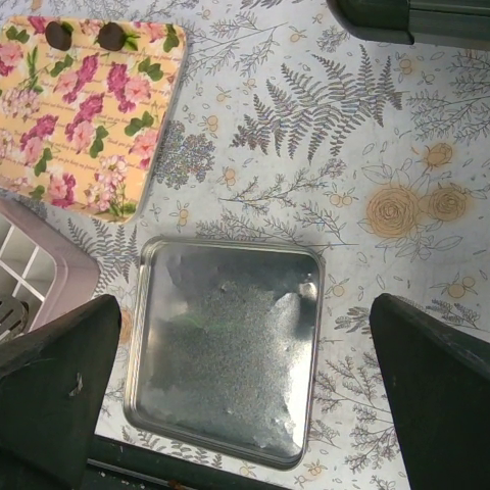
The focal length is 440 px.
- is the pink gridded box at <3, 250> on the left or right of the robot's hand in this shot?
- left
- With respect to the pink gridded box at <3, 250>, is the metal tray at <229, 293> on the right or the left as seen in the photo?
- right
